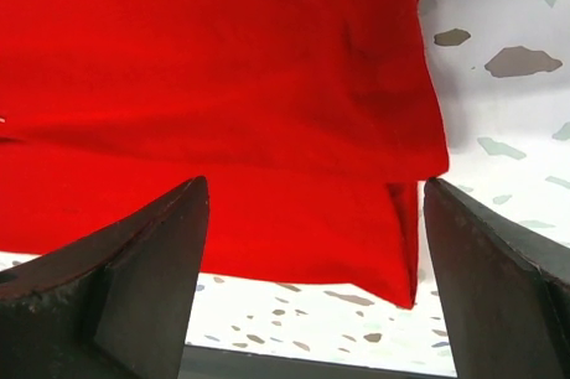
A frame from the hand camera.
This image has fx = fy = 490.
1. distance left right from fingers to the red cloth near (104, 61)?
7.8 centimetres left.
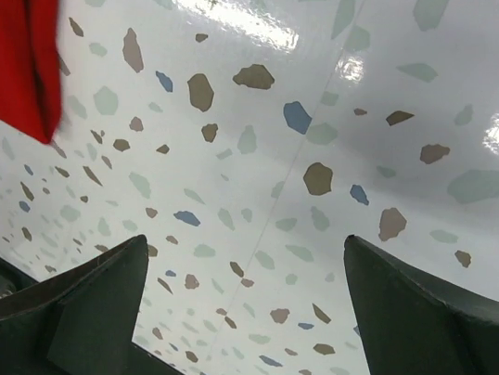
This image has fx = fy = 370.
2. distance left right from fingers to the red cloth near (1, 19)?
12.9 centimetres left.
